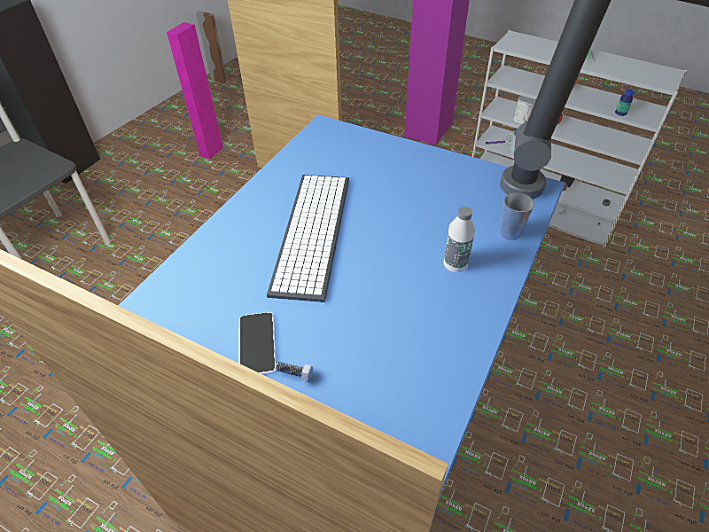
Is the phone seen at x=257, y=342 nearer the camera than the keyboard seen at x=310, y=240 is? Write 1 for yes and 0 for no.
1
Need depth of the bolt seen at x=295, y=371 from the camera. Don't use digits.
one hundred two centimetres
Find the real distance, not the image one, between the keyboard seen at x=310, y=240 and the phone seen at x=257, y=342. Don't use digits.
thirty centimetres
